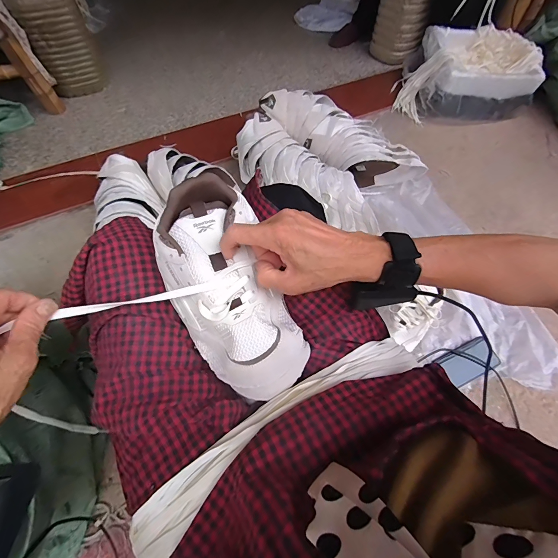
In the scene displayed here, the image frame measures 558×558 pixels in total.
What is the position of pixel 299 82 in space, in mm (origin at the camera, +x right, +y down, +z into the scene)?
(80, -765, 1213)

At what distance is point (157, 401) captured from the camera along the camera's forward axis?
336 mm

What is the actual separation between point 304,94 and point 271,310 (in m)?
0.80

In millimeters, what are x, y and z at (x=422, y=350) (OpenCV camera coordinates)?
(345, 170, 775)

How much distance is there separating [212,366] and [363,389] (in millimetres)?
161

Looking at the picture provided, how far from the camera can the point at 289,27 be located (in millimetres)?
1493

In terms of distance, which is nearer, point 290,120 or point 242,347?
point 242,347

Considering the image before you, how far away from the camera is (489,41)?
41.67 inches

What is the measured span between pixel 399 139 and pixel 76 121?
1109 millimetres

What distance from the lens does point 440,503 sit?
0.19 m

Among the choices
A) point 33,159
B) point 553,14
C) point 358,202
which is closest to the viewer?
point 358,202

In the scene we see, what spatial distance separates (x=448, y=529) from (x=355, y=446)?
0.10 meters

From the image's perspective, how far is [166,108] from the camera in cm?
110.3

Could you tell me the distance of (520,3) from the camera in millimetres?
1068

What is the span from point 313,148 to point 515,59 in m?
0.80

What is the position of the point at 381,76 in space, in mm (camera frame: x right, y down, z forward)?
(381, -758, 1162)

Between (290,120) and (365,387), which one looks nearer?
(365,387)

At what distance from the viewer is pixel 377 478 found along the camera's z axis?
0.735 feet

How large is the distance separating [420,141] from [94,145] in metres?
1.07

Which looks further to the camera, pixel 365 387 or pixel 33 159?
pixel 33 159

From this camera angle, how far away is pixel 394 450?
236 mm

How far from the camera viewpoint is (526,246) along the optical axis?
29.4 cm

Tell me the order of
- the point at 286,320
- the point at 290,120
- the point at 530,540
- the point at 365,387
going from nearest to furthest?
1. the point at 530,540
2. the point at 365,387
3. the point at 286,320
4. the point at 290,120
